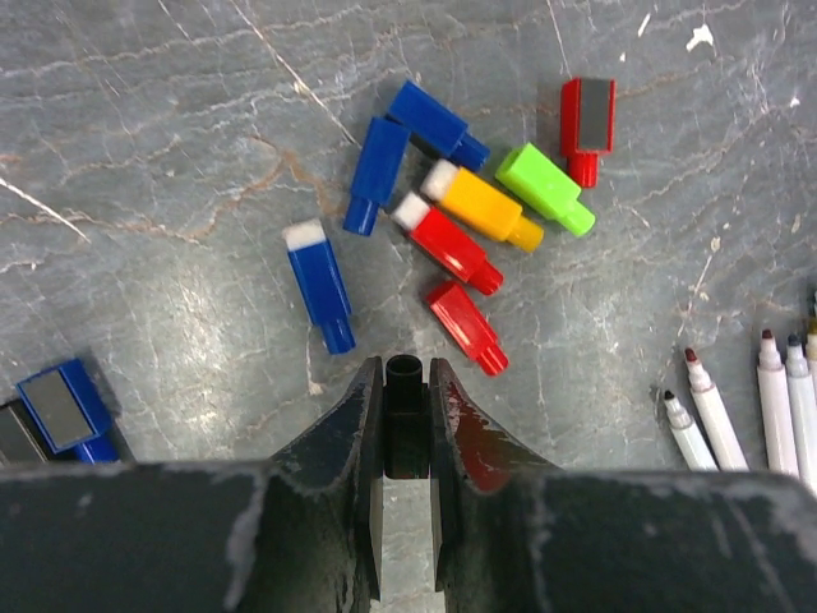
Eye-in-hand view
Measured along its longest side, the blue pen cap at (313, 262) is about 1.6 inches.
The span of the blue pen cap at (313, 262) from edge to edge is 0.5 inches.
From the lens, the blue pen cap at (313, 262) is about 5.7 inches away.
